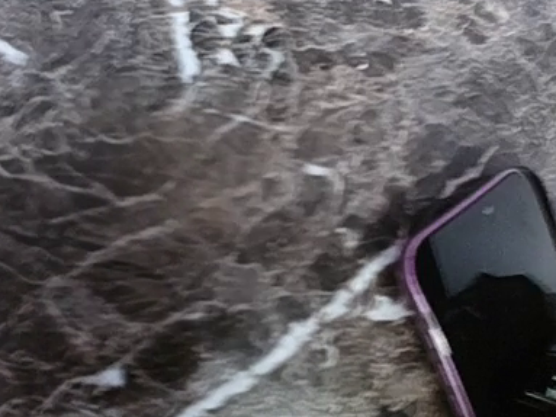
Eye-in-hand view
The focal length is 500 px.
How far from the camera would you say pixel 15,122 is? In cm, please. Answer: 13.4 cm
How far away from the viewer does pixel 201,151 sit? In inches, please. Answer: 6.1 in
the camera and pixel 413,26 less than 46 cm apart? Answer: yes
